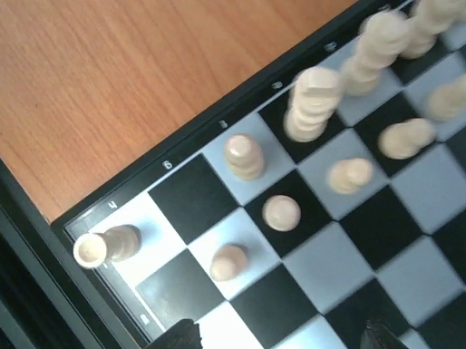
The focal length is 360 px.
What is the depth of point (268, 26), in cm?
18.3
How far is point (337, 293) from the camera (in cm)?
16.8
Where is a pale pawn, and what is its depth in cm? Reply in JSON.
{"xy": [448, 100], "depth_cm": 15.4}
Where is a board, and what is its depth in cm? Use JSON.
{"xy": [448, 249], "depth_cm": 16.9}
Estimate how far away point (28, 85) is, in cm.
17.9
